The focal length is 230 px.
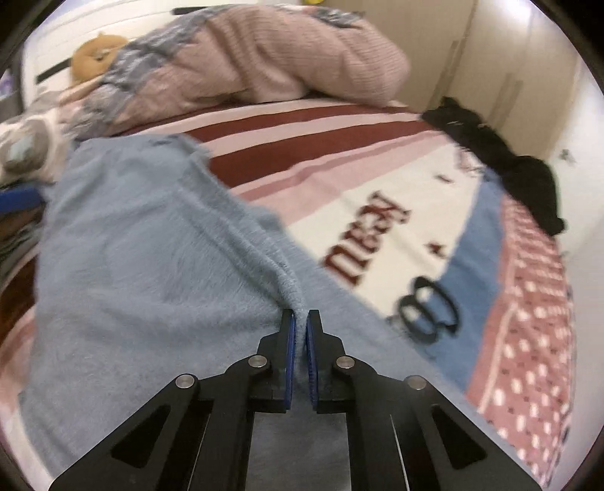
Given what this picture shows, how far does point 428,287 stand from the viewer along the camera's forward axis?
8.63 inches

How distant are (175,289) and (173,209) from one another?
8.3 centimetres

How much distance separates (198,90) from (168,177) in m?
0.299

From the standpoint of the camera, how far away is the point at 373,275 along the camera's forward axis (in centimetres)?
21.8

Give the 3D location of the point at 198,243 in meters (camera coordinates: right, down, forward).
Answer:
(-0.072, -0.011, 0.163)

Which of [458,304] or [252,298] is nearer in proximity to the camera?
[252,298]

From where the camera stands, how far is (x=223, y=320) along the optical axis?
0.428 feet

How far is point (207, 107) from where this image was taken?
15.41 inches

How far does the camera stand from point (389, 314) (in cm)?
19.3

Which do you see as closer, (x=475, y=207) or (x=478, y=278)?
(x=478, y=278)

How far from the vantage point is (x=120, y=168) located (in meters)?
0.211

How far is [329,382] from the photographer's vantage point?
0.072m

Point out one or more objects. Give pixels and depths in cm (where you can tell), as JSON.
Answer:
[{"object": "striped bed", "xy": [339, 124]}, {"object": "blue pants", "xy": [158, 264], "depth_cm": 15.2}]

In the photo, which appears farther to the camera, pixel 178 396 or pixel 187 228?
pixel 187 228

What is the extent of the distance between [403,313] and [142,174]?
308 millimetres

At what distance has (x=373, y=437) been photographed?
0.046 meters

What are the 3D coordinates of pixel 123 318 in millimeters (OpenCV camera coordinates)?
(-114, 40, 119)

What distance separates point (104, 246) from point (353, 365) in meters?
0.209
